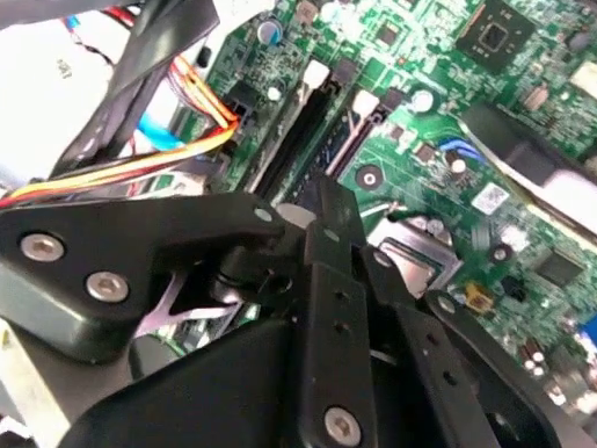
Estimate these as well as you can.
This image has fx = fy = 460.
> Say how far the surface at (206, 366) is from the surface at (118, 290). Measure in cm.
The distance from the surface at (206, 366) to the surface at (118, 290) is 1.9 cm.
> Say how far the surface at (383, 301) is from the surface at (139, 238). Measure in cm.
The distance from the surface at (383, 301) to the surface at (139, 238) is 5.8 cm.
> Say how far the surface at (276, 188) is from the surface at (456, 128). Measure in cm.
The distance from the surface at (276, 188) to the surface at (456, 128) is 7.9 cm.
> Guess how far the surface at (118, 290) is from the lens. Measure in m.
The z-distance from the camera to the surface at (118, 290) is 0.074 m.
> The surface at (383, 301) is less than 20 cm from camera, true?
yes
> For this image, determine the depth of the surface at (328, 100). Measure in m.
From where the picture was taken, the surface at (328, 100) is about 0.176 m away.
